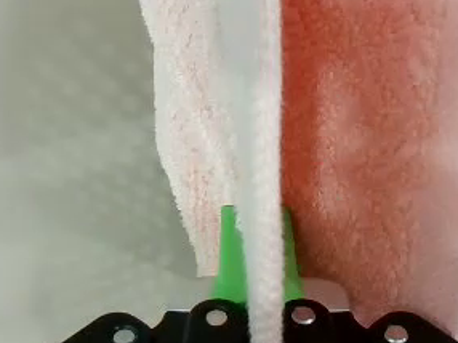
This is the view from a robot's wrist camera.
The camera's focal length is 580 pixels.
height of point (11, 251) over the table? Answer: ~0 mm
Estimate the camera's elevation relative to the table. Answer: ~496 mm
